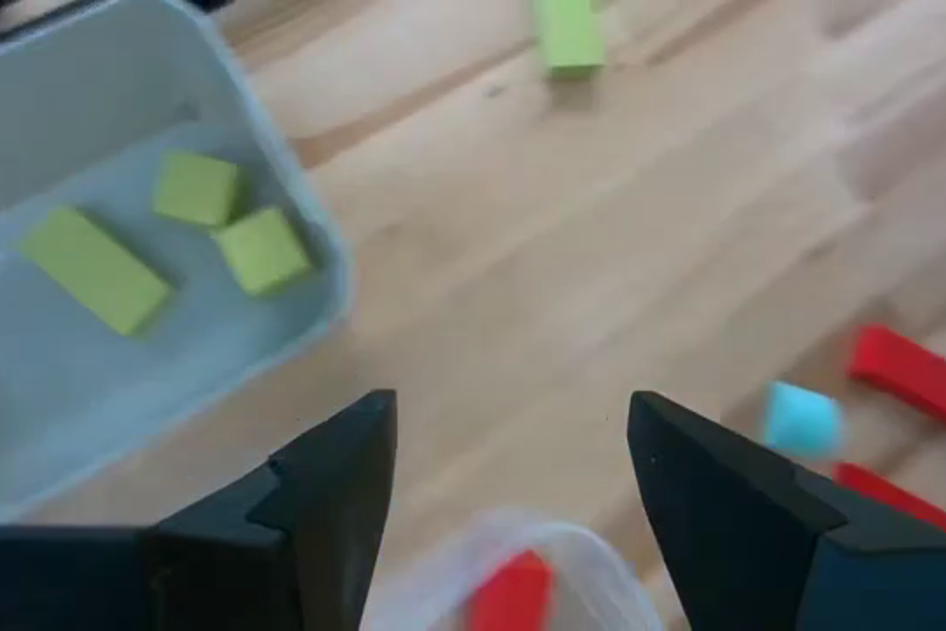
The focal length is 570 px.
Question: After going 10 inches forward, am I still short of the green block at pixel (76, 253)?
Answer: No.

Question: So is the green cube at pixel (200, 181) left of the fingers, or right of them?
Answer: left

Question: Which way is the green block at pixel (76, 253) from the fingertips, left or right, and how far (inches)? Round it. Just the number. Count right as positive.
Answer: -7

Question: Project the fingertip-to-red block at pixel (941, 388) vector onto the approach axis: how long is it (inches)? Round it. Just the number.
Answer: 7

Question: How far must I translate sideways so my jaws align with the red block at pixel (941, 388) (inches)? Round it. Just the number. Count right as positive.
Answer: +10

Question: What forward distance along the gripper's pointing direction separates the fingertips from the green cube at pixel (200, 181) (inches)? Round it. Just the number.
Answer: 6

